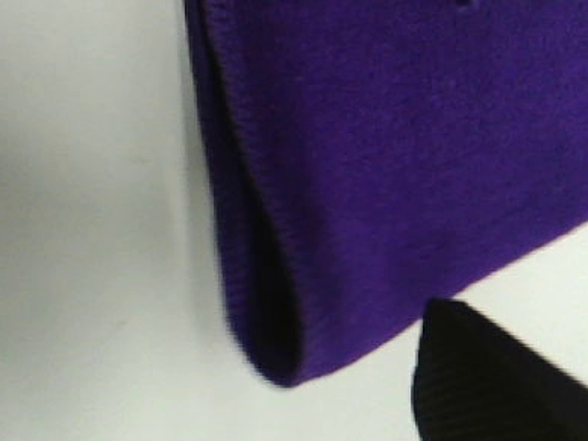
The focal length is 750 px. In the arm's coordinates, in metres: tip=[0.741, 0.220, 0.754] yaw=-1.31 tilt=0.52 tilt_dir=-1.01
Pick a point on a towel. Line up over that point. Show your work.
Towel: pixel (429, 15)
Going straight down, the gripper lands at: (114, 296)
Offset right in the image ≈ 0.076 m
Offset up in the image ≈ 0.053 m
Image right, in the arm's axes = (cos(yaw), sin(yaw)) = (cos(-1.31), sin(-1.31)) = (0.258, -0.966)
Image up, in the arm's axes = (-sin(yaw), cos(yaw)) = (0.966, 0.258)
Move = offset right × image right + offset up × image up = 0.076 × (0.258, -0.966) + 0.053 × (0.966, 0.258) = (0.071, -0.060) m
New position = tip + move = (0.741, 0.220) + (0.071, -0.060) = (0.812, 0.160) m
Distance to move = √(0.071² + (-0.060)²) = 0.093 m
Already lined up (within 0.02 m)? 0.093 ≥ 0.02, so no
